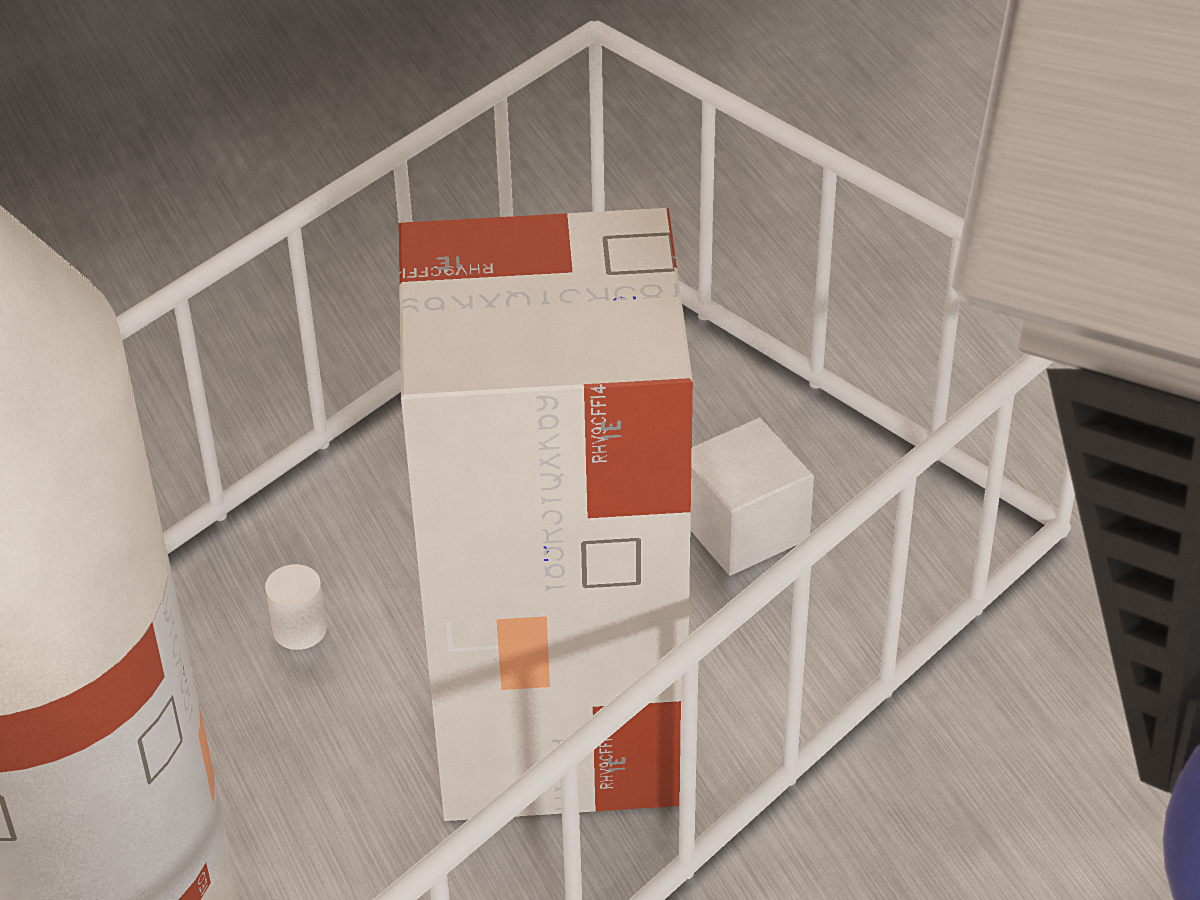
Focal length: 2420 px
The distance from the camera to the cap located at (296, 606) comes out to 0.794 meters.
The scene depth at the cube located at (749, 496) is 0.810 meters.
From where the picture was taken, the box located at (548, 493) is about 0.656 meters away.
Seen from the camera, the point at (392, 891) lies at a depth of 0.610 meters.
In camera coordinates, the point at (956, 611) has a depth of 0.806 meters.
